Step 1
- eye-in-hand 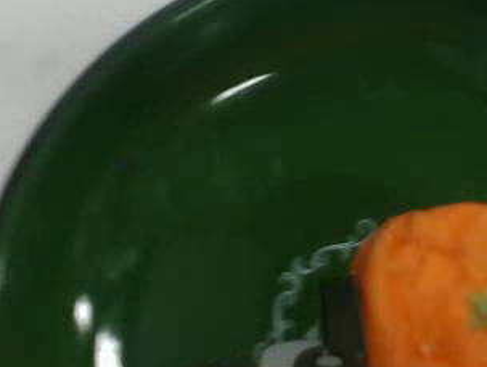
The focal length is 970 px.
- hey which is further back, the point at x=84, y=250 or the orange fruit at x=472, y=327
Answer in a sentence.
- Comparing the point at x=84, y=250 with the orange fruit at x=472, y=327, the object at greater depth is the point at x=84, y=250.
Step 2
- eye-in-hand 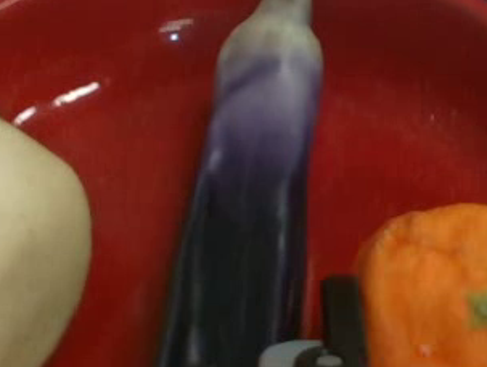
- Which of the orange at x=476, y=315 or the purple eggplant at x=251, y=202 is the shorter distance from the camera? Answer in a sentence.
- Weighing the orange at x=476, y=315 against the purple eggplant at x=251, y=202 for camera distance, the nearer is the orange.
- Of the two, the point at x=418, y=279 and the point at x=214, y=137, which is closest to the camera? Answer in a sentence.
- Between the point at x=418, y=279 and the point at x=214, y=137, the lens is nearest to the point at x=418, y=279.
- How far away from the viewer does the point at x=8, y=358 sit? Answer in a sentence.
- The photo places the point at x=8, y=358 at a depth of 23.4cm.
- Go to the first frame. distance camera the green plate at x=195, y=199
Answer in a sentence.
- The green plate at x=195, y=199 lies at roughly 29.3cm from the camera.
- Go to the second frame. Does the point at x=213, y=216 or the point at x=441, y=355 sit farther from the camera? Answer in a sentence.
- Between the point at x=213, y=216 and the point at x=441, y=355, the greater distance from the camera belongs to the point at x=213, y=216.
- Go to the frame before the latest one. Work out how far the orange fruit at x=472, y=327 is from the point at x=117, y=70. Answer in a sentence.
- The straight-line distance between the orange fruit at x=472, y=327 and the point at x=117, y=70 is 15.2cm.
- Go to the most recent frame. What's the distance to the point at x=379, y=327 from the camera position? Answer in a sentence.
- The distance from the camera to the point at x=379, y=327 is 16.9cm.
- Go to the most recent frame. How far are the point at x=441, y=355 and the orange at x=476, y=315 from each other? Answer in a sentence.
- Taking depth into account, the point at x=441, y=355 and the orange at x=476, y=315 are 1.0cm apart.
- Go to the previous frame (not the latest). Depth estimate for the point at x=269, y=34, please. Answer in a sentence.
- The photo places the point at x=269, y=34 at a depth of 29.8cm.
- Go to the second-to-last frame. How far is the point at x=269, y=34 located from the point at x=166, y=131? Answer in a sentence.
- The point at x=269, y=34 and the point at x=166, y=131 sit about 4.3cm from each other.
